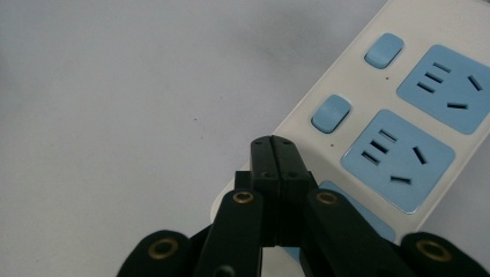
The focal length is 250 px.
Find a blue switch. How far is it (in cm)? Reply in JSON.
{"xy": [383, 51], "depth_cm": 12.0}
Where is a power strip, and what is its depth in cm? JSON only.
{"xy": [386, 126], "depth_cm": 11.0}
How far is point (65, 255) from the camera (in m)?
0.148
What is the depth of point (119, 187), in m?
0.155
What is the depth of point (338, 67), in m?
0.123
